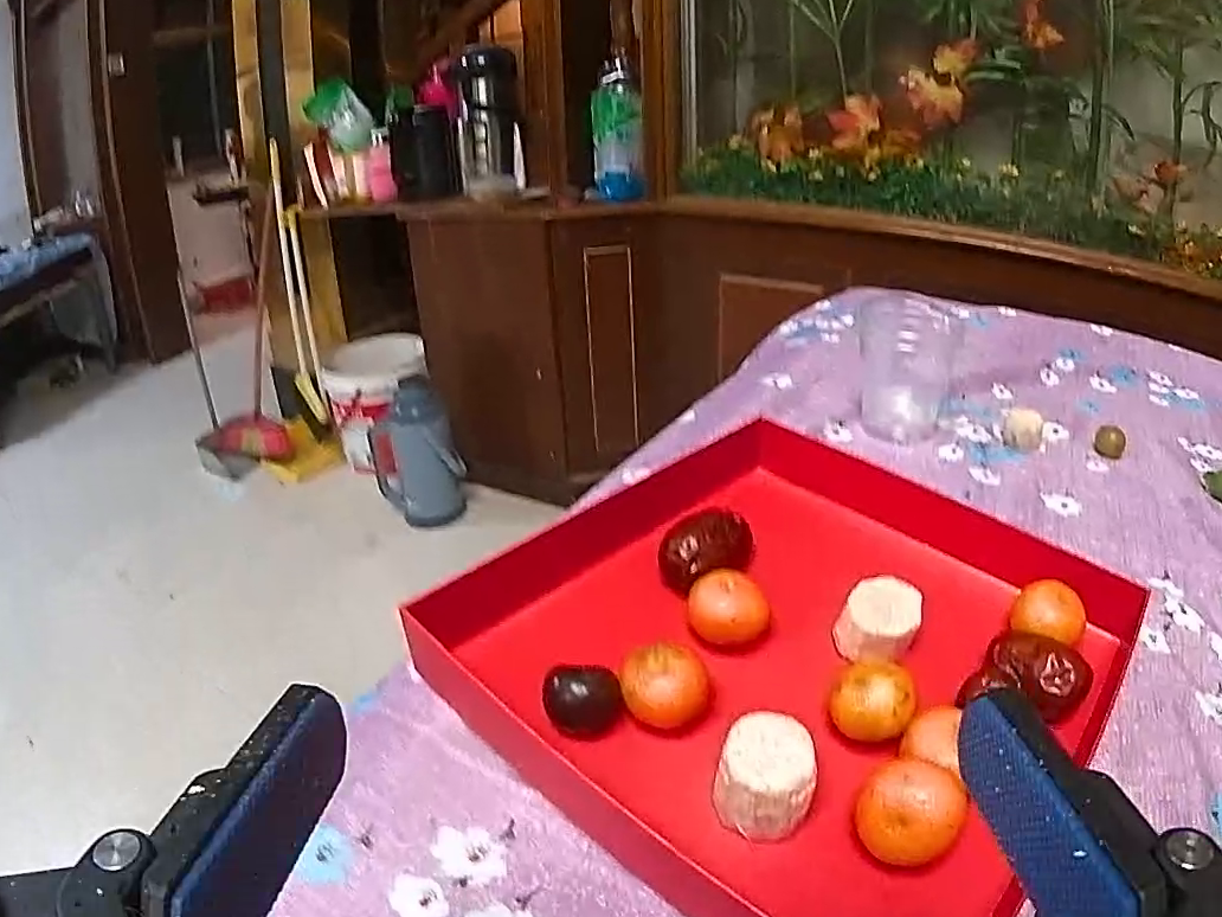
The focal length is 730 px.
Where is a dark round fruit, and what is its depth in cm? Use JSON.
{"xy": [580, 692], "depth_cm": 25.0}
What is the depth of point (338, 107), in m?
1.589
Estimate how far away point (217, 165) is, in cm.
380.8
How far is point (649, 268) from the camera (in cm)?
155.4
